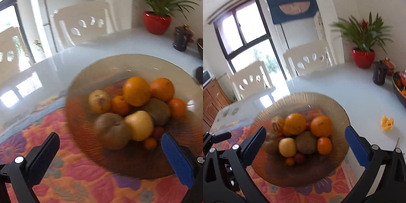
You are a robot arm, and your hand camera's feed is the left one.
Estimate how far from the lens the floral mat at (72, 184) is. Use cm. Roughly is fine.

It's about 18 cm away.

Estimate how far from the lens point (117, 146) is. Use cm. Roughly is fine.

It's about 18 cm away.

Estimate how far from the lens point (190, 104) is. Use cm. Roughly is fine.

It's about 23 cm away.

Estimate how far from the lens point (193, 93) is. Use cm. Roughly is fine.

It's about 22 cm away.

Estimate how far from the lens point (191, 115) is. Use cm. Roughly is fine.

It's about 22 cm away.

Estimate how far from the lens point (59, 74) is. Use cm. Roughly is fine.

It's about 39 cm away.

